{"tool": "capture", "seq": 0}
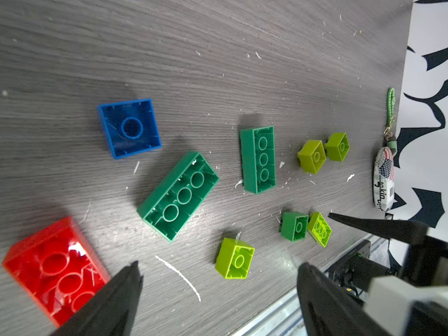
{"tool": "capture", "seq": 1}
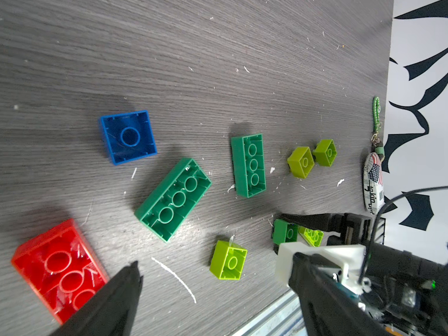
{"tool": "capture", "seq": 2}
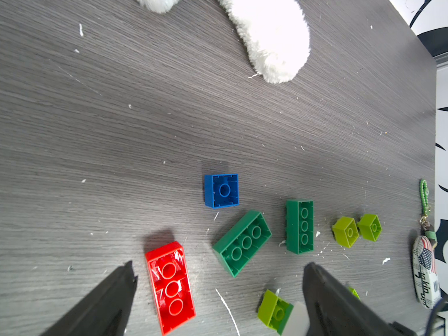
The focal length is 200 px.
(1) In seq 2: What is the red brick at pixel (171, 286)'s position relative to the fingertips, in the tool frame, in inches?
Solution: left by 1.6, down by 3.3, forward by 2.0
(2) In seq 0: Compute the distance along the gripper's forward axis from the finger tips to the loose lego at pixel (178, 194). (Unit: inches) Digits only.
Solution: 2.8
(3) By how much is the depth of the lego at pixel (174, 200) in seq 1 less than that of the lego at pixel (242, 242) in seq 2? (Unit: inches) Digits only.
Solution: 1.9
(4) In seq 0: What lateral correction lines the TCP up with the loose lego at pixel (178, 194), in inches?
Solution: left by 1.2
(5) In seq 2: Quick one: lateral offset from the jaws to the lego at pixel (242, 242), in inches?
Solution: right by 1.2
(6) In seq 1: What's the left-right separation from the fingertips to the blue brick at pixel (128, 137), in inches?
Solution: left by 2.5
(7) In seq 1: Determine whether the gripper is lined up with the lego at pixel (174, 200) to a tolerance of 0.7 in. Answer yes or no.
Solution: no
